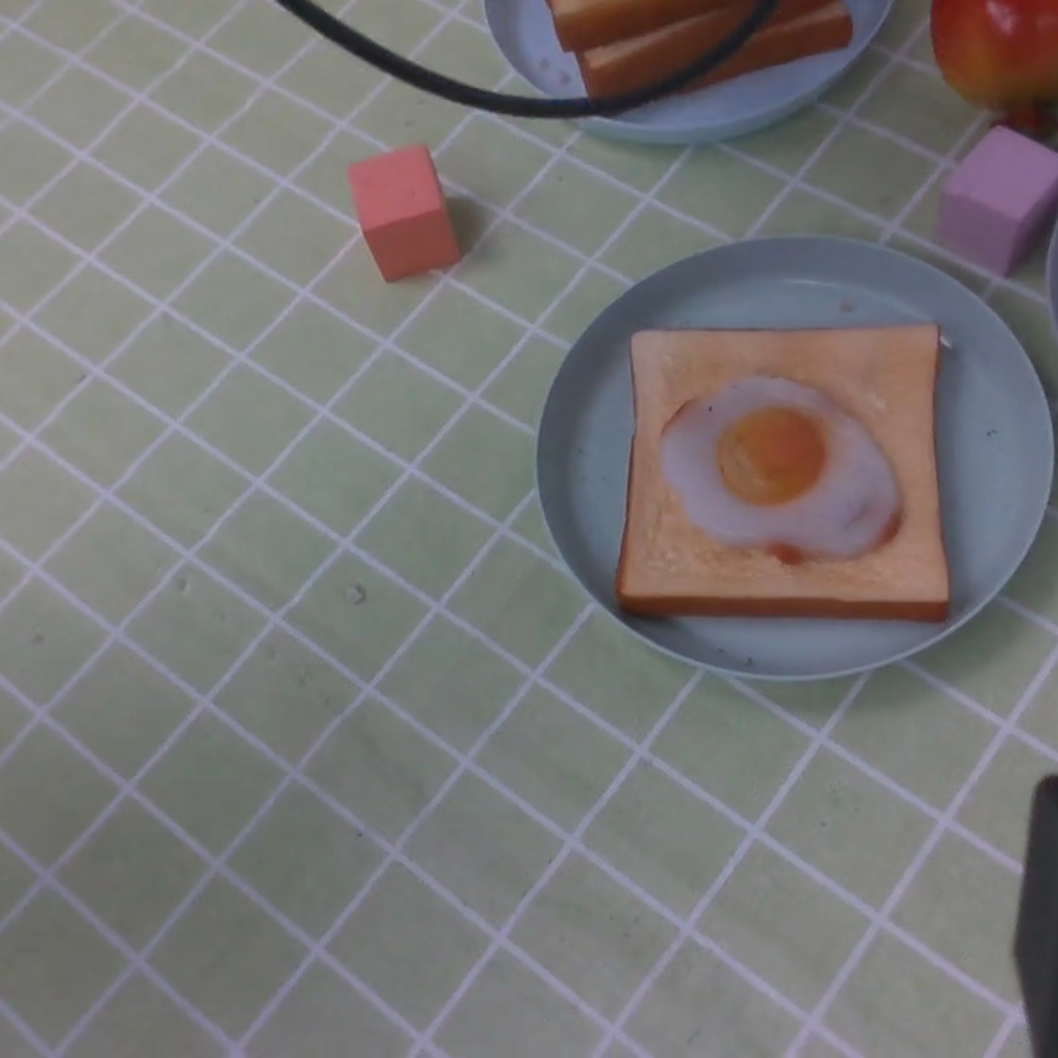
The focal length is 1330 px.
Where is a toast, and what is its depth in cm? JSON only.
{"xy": [870, 365], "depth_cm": 50.3}
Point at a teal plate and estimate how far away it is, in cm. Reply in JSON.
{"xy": [772, 281], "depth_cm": 54.3}
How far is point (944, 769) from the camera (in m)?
0.453
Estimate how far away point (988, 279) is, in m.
0.534
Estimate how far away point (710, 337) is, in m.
0.519
